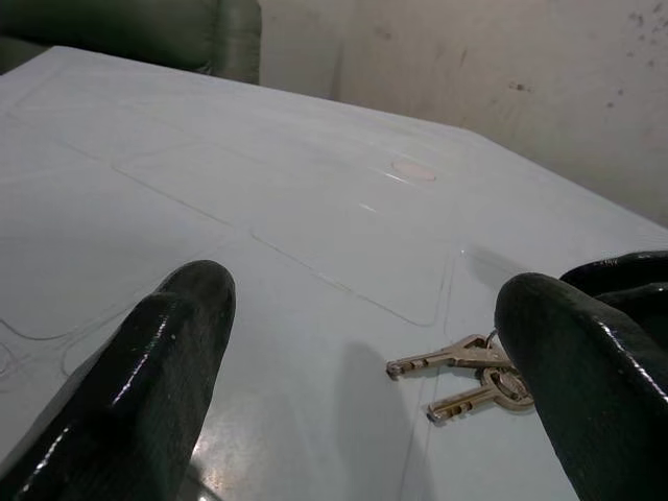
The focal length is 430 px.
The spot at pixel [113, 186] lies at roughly 24.1 centimeters from the camera.
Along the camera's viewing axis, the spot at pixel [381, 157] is 48.8 centimeters out.
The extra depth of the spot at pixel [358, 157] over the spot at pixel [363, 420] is 32.0 centimeters.
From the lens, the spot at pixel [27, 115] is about 31.2 centimeters away.
